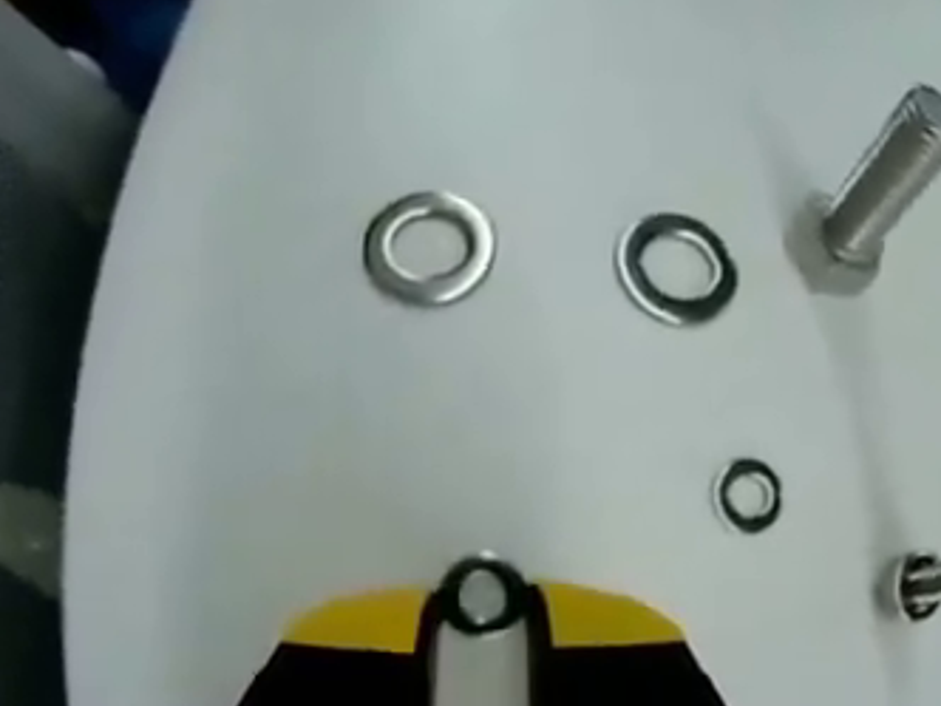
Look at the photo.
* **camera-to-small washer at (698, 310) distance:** 15.4cm
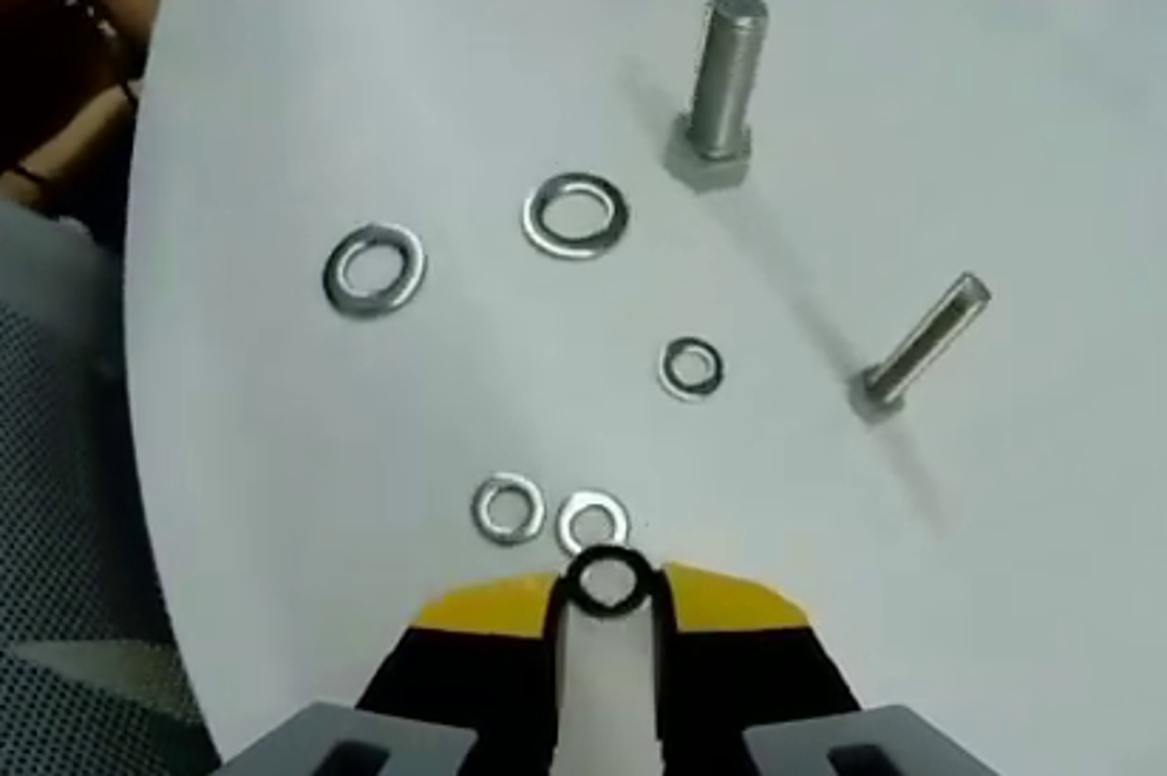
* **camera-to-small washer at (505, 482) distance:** 15.6cm
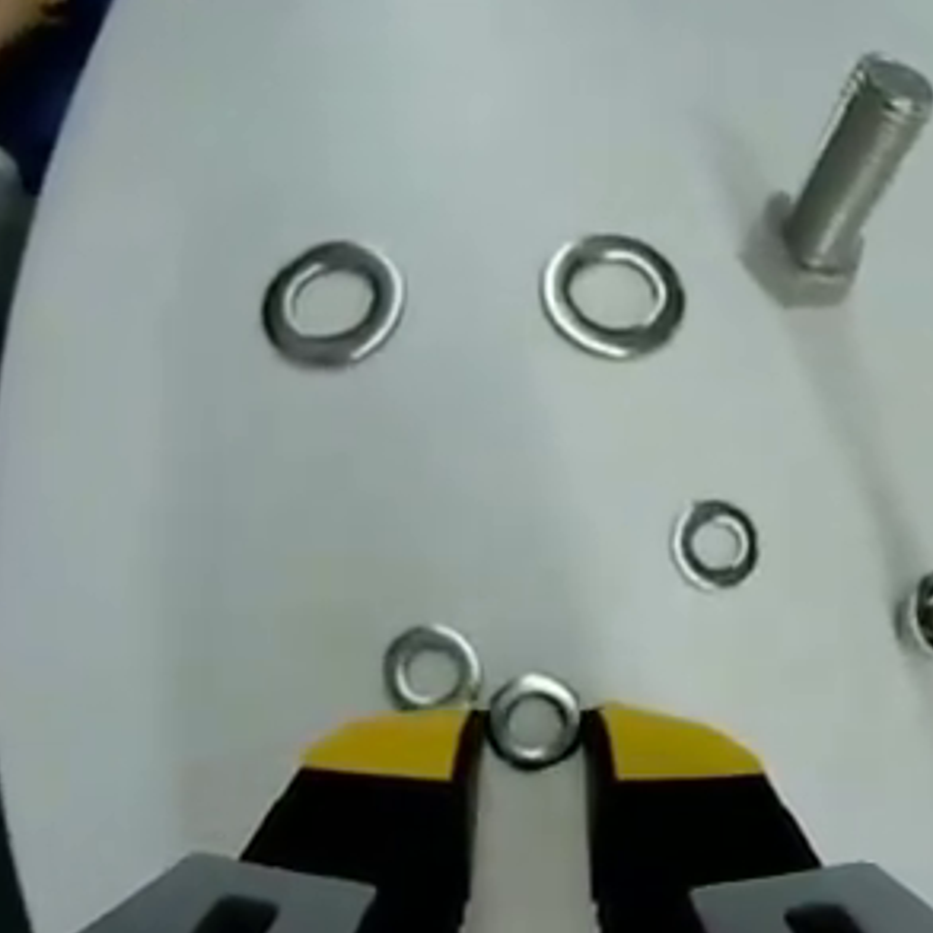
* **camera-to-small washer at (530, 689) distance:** 12.5cm
